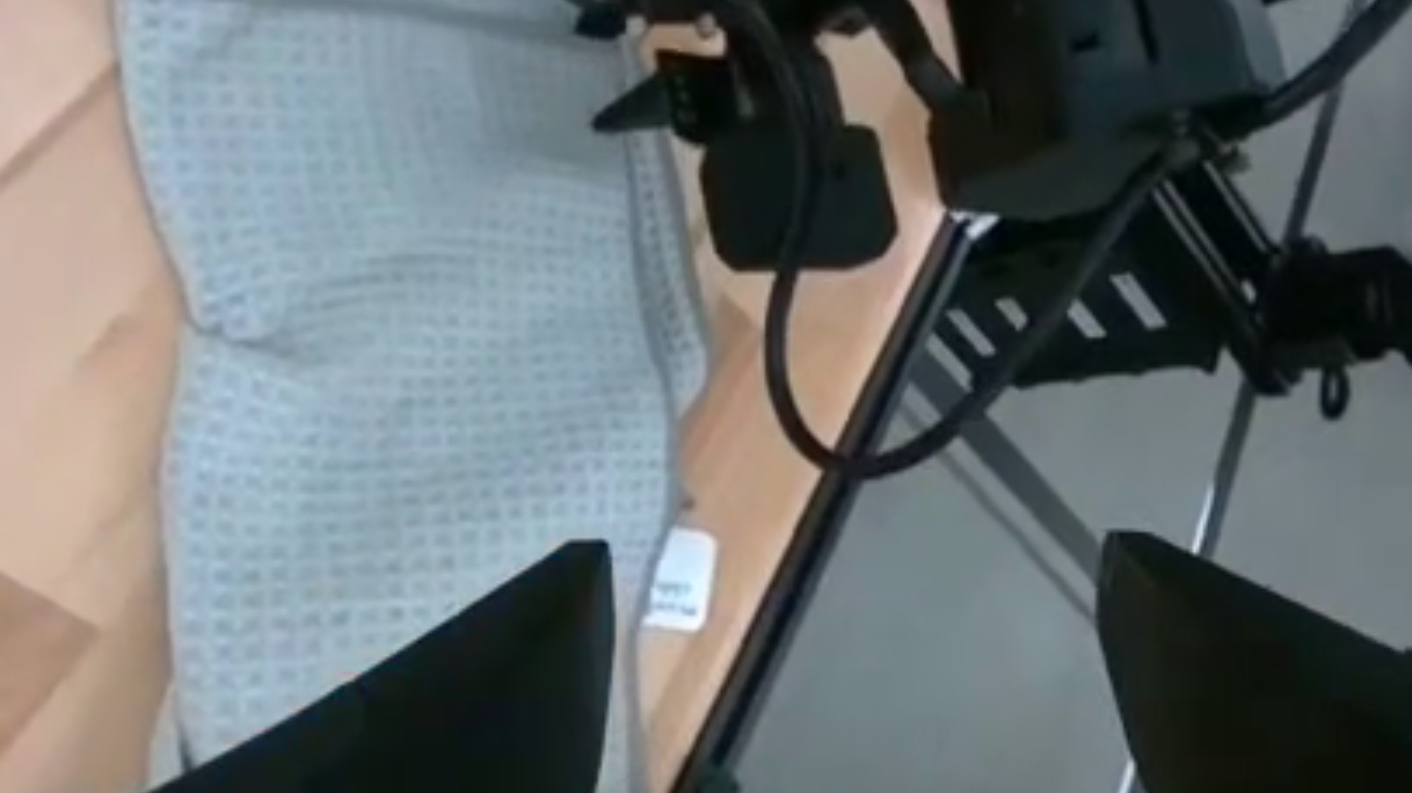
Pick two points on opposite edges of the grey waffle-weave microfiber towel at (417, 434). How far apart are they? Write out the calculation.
Physical size ≈ 16.7 cm
Edges: (164, 450), (674, 418)
Size in pixels = √((674 - 164)² + (450 - 418)²) = 511 px
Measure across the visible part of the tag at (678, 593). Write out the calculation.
Physical size ≈ 3.5 cm
Edges: (674, 627), (688, 531)
Size in pixels = √((688 - 674)² + (627 - 531)²) = 97 px
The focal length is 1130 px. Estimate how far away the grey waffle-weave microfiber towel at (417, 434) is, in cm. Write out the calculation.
Distance from the camera = focal length × physical size / size in pixels = 1130 × 16.7 / 511 = 36.9 cm
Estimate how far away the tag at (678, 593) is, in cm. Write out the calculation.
Distance from the camera = focal length × physical size / size in pixels = 1130 × 3.5 / 97 = 40.8 cm
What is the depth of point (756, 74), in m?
0.322
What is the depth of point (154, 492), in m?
0.299
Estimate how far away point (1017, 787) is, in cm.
187.5
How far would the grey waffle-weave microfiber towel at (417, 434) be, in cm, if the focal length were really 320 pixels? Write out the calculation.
Distance from the camera = focal length × physical size / size in pixels = 320 × 16.7 / 511 = 10.5 cm
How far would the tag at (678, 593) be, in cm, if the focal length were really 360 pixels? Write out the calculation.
Distance from the camera = focal length × physical size / size in pixels = 360 × 3.5 / 97 = 13.0 cm
